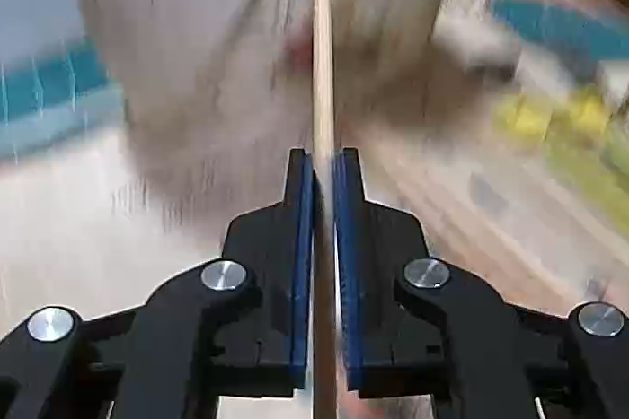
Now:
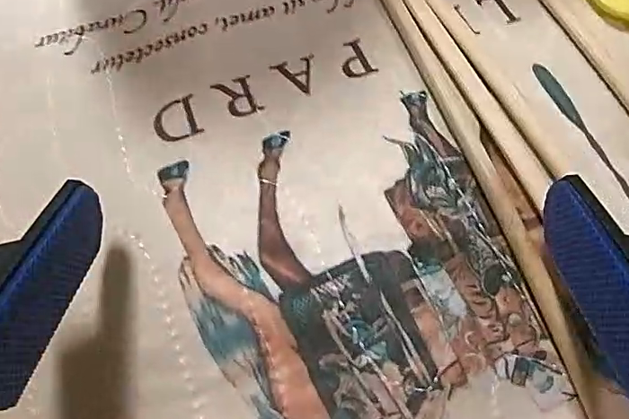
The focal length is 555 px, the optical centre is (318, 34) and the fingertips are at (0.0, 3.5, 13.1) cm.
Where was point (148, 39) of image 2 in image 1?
[198, 192]
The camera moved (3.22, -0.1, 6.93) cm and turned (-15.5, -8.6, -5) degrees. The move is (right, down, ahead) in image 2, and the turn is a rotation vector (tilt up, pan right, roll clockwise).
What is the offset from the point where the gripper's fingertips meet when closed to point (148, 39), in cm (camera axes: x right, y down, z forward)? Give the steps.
In image 1: (198, 192)
Lens distortion: small
With the camera's turn undone = (198, 192) rotated by (15.5, 8.6, 5) degrees = (280, 29)
Shift in x = 280 - 148 = 132 px
Pixels from centre = 280 - 318 = -38 px
Depth = (focal length * move right - pixels from centre * move ahead) / shift = (555 * 3.22 - (-38) * 6.93) / 132 = (1787.1 - (-263.34)) / 132 = 2050.44 / 132 = 15.5 cm
Right of the camera ~ -4.9 cm
Down from the camera ~ 0.1 cm
Offset = (right, down, depth) - fingertips = (-4.9, 0.1, 15.5) - (0.0, 3.5, 13.1) = (-4.9, -3.4, 2.4) cm
If I closed now, would that point be between the fingertips? no
